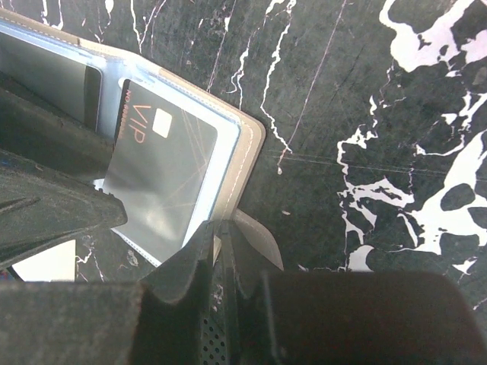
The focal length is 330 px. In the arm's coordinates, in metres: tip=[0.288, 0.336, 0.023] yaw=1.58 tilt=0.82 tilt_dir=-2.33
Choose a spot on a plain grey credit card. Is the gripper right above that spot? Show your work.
Plain grey credit card: pixel (165, 141)
Spot straight below the gripper: (217, 228)
Offset right in the image ~ -0.028 m
Offset up in the image ~ 0.037 m
Image right, in the arm's axes = (cos(yaw), sin(yaw)) = (cos(1.58), sin(1.58)) = (-0.009, 1.000)
Image up, in the arm's axes = (-sin(yaw), cos(yaw)) = (-1.000, -0.009)
Move = offset right * image right + offset up * image up = -0.028 * (-0.009, 1.000) + 0.037 * (-1.000, -0.009) = (-0.037, -0.028) m
Goal = tip + move = (0.288, 0.336) + (-0.037, -0.028) = (0.251, 0.308) m
Distance to move = sqrt((-0.037)**2 + (-0.028)**2) = 0.046 m
Lined up (within 0.02 m)? 0.046 >= 0.02, so no
